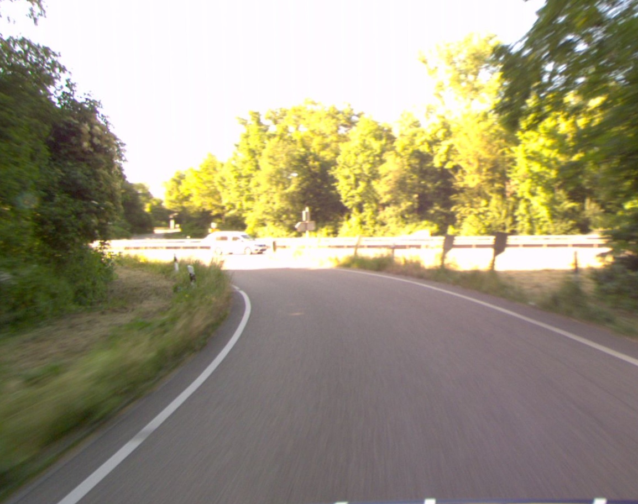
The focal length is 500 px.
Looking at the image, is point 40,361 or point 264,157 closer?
point 40,361

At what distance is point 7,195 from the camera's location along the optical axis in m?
12.8

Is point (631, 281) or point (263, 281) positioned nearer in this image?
point (631, 281)

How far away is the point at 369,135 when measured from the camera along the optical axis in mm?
79869

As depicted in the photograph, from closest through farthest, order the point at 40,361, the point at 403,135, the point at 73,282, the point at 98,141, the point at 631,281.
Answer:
the point at 40,361
the point at 631,281
the point at 73,282
the point at 98,141
the point at 403,135

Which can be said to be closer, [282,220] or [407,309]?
[407,309]

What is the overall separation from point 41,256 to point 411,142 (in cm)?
5893

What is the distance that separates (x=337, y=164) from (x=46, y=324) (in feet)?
227

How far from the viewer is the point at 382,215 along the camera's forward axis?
68.6m

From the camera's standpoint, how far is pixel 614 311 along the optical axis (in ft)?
33.7

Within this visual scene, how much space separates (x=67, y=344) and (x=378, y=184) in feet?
208

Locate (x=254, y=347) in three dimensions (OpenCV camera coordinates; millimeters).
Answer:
(-940, 1591, 8853)

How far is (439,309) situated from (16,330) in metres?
8.47

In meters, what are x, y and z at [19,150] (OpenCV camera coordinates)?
(-6.62, -2.37, 13.57)

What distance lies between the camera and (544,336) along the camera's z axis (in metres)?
7.29

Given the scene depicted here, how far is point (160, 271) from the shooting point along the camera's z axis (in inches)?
1090

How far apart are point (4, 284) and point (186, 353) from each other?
4.19 metres

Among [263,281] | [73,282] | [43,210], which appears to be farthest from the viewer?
[263,281]

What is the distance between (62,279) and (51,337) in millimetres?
4760

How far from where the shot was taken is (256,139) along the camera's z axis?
83298 millimetres

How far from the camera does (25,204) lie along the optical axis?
13.5 meters

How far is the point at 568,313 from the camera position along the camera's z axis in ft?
26.0

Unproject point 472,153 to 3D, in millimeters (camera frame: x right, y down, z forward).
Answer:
(19077, -11991, 58371)
